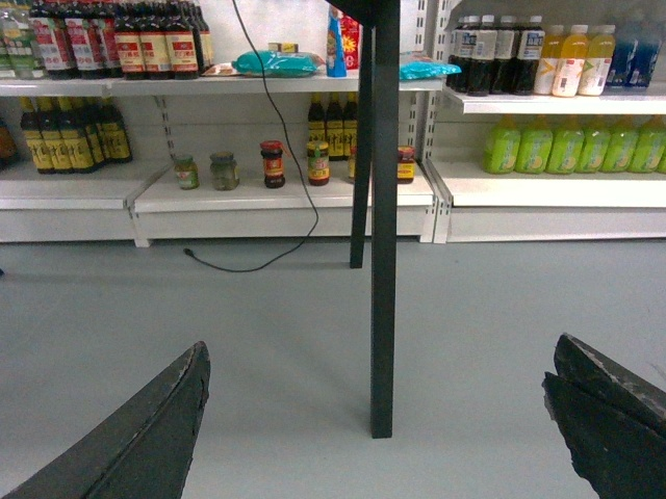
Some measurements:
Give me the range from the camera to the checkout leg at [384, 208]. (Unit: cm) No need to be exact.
Estimated at 64 centimeters.
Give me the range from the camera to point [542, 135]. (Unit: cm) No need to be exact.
Estimated at 135 centimeters.
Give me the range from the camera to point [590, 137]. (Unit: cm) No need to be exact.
Estimated at 136 centimeters.
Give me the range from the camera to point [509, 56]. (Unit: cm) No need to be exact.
Estimated at 122 centimeters.
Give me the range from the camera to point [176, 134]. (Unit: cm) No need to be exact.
Estimated at 153 centimeters.
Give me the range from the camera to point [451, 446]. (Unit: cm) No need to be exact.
Estimated at 73 centimeters.
